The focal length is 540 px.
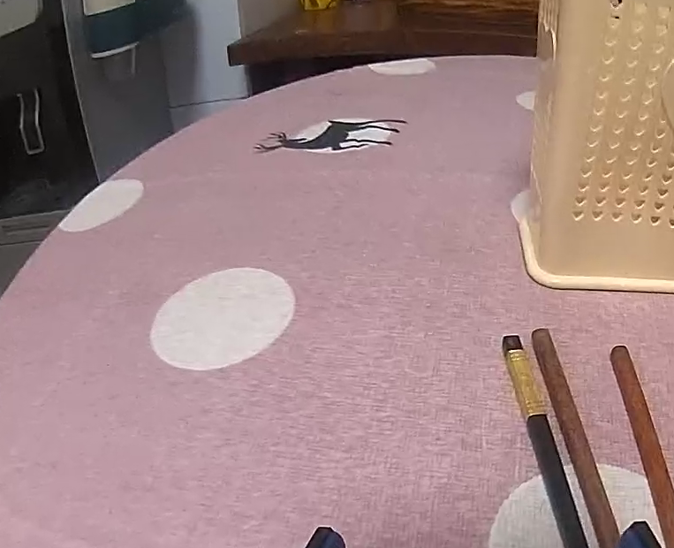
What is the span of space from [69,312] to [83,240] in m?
0.078

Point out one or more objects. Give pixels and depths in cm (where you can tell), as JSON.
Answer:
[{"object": "black chopstick", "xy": [557, 474], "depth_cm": 15.1}, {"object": "water dispenser", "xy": [32, 94]}, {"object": "pink dotted table", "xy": [306, 421], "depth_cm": 19.0}]

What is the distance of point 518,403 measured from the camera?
18.2cm

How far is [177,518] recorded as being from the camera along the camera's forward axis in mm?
165

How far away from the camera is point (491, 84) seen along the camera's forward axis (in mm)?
484

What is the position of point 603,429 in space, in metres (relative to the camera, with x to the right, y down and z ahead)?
(0.092, 0.053, 0.167)

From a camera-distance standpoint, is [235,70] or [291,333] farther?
[235,70]

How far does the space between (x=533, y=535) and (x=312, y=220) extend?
0.684ft

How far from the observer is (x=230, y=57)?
2.693 feet

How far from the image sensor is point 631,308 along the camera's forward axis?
0.215 m

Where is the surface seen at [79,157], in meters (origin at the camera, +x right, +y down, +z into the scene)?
(-0.404, -0.194, 0.763)

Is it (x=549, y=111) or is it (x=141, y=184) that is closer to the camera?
(x=549, y=111)

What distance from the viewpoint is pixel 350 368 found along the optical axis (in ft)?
0.684

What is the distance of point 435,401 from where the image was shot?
0.188 meters

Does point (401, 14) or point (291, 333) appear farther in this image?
point (401, 14)

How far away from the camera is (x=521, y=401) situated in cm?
17.9

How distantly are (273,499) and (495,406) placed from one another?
8.5 centimetres

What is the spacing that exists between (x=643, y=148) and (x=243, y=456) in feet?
0.619
